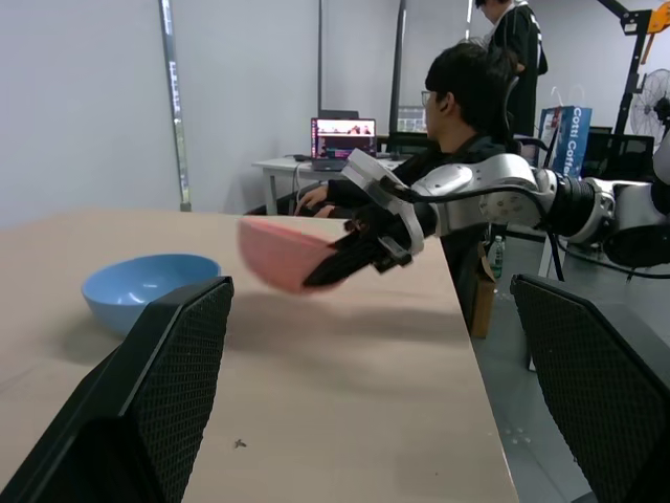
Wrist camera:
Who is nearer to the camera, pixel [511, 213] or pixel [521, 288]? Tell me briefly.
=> Pixel [521, 288] is the nearer one.
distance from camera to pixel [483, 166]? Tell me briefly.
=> Looks like 0.40m.
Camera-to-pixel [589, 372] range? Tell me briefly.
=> 0.07m, roughly.
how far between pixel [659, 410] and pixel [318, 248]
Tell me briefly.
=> Best guess: 0.34m.
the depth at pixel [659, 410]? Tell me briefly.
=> Somewhere near 0.06m.
